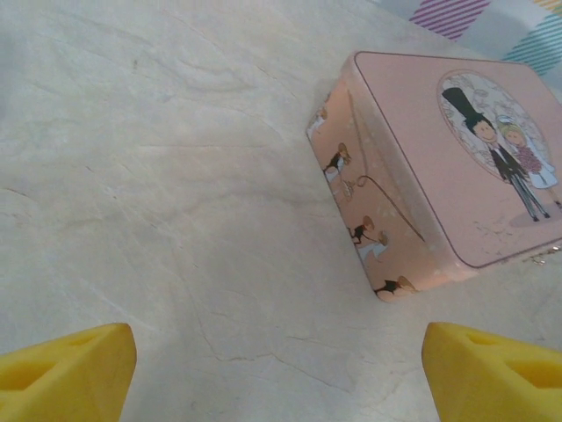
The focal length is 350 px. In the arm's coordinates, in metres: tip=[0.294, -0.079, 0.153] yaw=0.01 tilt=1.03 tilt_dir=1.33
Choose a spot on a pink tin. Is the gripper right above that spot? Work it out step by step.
Pink tin: pixel (437, 149)
Spot straight below the gripper: (193, 380)
Gap right in the image ≈ 0.134 m
Gap up in the image ≈ 0.139 m
Image right, in the arm's axes = (cos(yaw), sin(yaw)) = (cos(0.01), sin(0.01)) = (1.000, 0.010)
Image up, in the arm's axes = (-sin(yaw), cos(yaw)) = (-0.010, 1.000)
Move = gap right · image right + gap up · image up = 0.134 · (1.000, 0.010) + 0.139 · (-0.010, 1.000) = (0.133, 0.140) m
New position = tip + move = (0.294, -0.079) + (0.133, 0.140) = (0.427, 0.061) m
Distance to move = √(0.133² + 0.140²) = 0.193 m
Lined up (within 0.02 m)? 0.193 ≥ 0.02, so no
